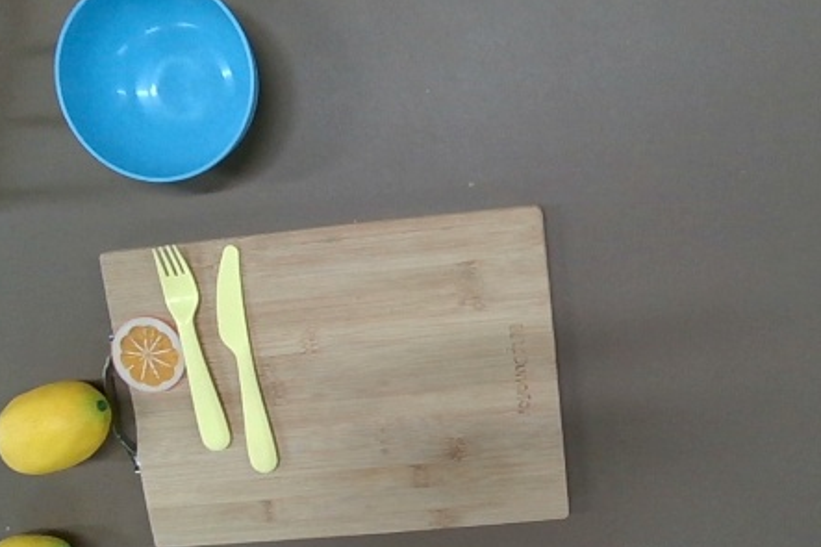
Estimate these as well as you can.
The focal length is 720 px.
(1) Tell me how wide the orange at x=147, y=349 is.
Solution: The orange at x=147, y=349 is approximately 5.5 cm in width.
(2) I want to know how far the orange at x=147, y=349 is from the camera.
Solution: The distance between the lens and the orange at x=147, y=349 is 53.9 cm.
